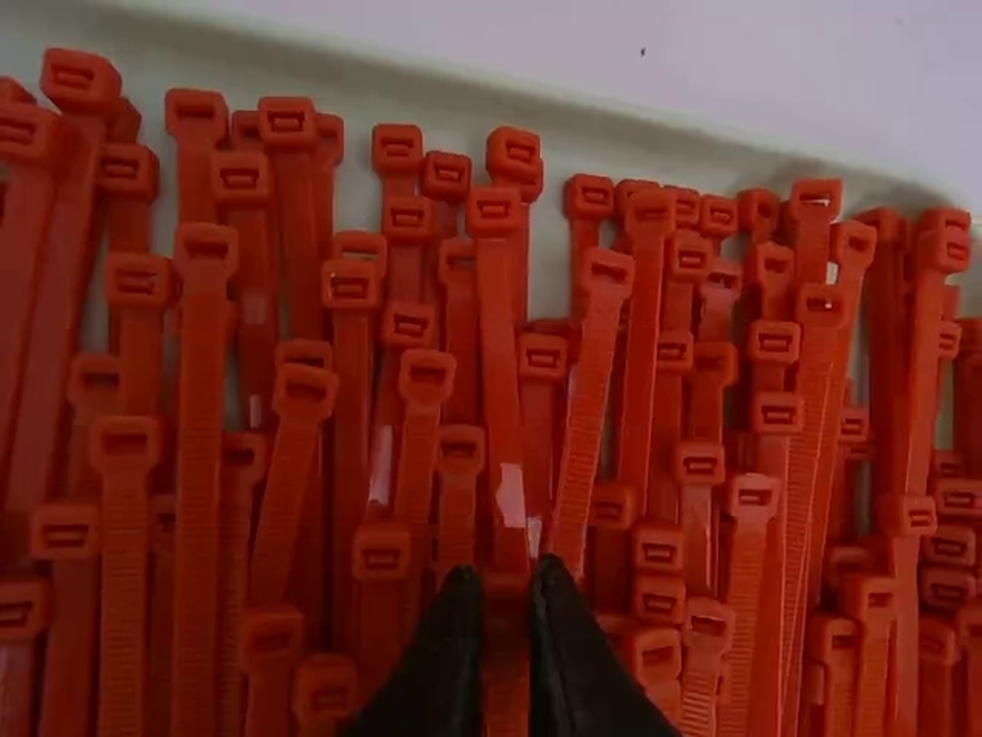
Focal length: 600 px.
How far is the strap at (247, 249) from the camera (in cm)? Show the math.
True size ≈ 4.6 cm
Opposite edges: (238, 151), (266, 429)
Size in pixels = √((266 − 238)² + (429 − 151)²) = 279 px
Distance = focal length × true size ÷ size in pixels = 600 × 4.6 ÷ 279 = 9.9 cm
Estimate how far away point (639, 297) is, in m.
0.112
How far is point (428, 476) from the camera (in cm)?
10.0
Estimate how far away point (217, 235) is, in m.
0.094
